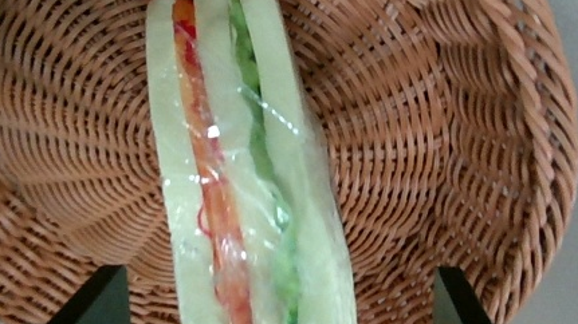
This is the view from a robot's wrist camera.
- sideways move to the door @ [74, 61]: Not visible
- basket position in the image: [428, 47]
